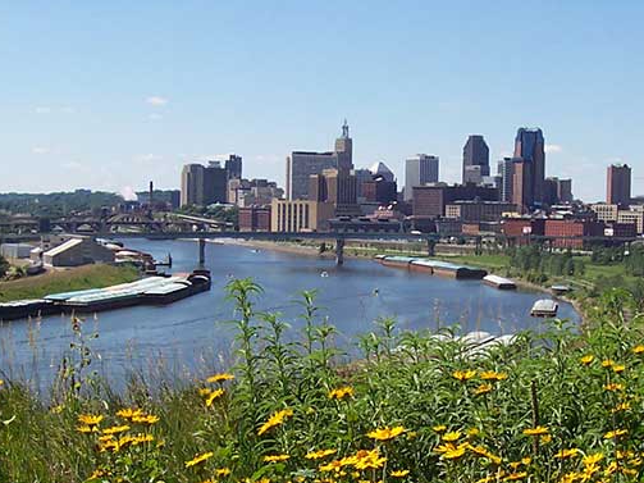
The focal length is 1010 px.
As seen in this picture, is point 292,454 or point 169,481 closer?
point 292,454

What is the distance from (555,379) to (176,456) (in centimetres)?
160

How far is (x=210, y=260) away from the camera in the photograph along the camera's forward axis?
62.8 m

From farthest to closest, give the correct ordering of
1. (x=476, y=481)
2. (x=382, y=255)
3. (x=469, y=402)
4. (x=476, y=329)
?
(x=382, y=255) > (x=476, y=329) > (x=469, y=402) > (x=476, y=481)

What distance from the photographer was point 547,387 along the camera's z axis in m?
3.61

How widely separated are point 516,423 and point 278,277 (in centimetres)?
4111

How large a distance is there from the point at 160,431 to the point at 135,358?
2.89 m

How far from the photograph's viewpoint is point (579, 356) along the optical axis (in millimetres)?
3978

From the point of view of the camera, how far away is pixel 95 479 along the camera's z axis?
2430 mm

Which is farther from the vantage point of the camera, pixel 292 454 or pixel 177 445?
pixel 177 445

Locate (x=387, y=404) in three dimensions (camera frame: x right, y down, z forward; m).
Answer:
(0.23, 0.58, 3.56)

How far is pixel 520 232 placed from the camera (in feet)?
240

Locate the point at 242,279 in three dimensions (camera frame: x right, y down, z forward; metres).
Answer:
(-0.36, 0.18, 4.68)

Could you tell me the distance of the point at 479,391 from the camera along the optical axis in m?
3.42

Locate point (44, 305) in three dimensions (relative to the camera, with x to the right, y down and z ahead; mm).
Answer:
(-6891, 1615, 25583)

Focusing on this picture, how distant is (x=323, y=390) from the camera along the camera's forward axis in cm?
373

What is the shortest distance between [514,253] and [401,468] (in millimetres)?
51451

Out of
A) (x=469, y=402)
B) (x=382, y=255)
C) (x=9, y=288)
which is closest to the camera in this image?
(x=469, y=402)

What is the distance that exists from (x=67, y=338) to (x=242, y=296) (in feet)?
42.2

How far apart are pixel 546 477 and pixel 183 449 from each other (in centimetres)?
196

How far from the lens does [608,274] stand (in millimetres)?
26482

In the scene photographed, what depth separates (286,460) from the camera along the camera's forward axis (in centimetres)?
264

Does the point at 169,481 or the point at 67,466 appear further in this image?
the point at 67,466
